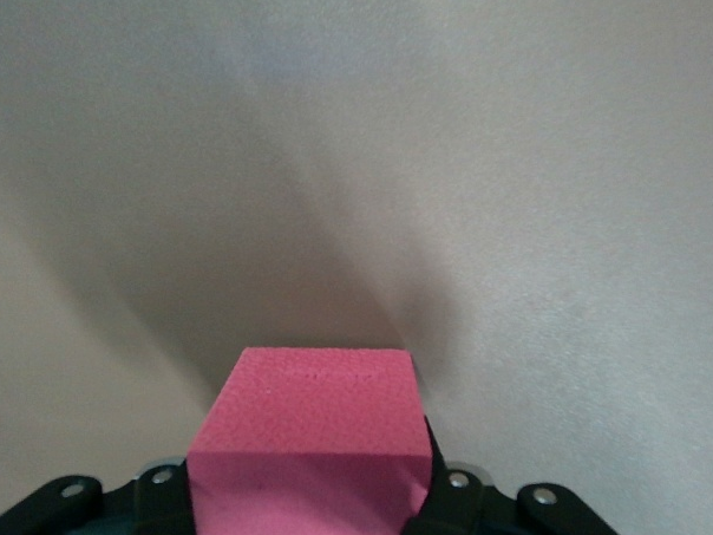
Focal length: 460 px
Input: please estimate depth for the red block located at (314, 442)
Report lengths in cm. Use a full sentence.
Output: Along the camera's viewing axis, the red block located at (314, 442) is 10.7 cm out.
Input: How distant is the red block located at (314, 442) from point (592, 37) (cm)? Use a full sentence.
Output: The distance from point (592, 37) to the red block located at (314, 442) is 13.9 cm.
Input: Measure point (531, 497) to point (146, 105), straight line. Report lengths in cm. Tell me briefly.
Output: The straight-line distance between point (531, 497) and point (146, 105) is 16.5 cm.
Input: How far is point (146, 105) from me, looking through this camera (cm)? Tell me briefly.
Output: The distance between the lens and point (146, 105) is 15.7 cm.
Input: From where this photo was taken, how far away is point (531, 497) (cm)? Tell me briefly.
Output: Along the camera's viewing axis, point (531, 497) is 10.5 cm out.
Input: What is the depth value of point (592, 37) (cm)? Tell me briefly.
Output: The scene depth at point (592, 37) is 13.8 cm.
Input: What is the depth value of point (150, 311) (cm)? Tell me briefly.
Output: The photo places point (150, 311) at a depth of 17.4 cm.
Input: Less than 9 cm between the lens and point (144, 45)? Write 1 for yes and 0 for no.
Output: 0
